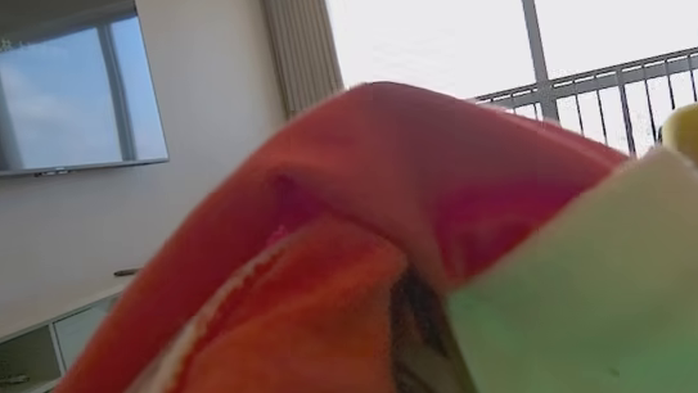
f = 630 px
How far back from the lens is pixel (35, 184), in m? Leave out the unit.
2.0

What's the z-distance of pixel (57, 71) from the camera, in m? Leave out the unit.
2.1

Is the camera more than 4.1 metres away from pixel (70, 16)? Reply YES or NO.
NO

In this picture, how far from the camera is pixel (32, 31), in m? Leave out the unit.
2.0

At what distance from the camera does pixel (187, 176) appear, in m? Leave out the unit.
2.8

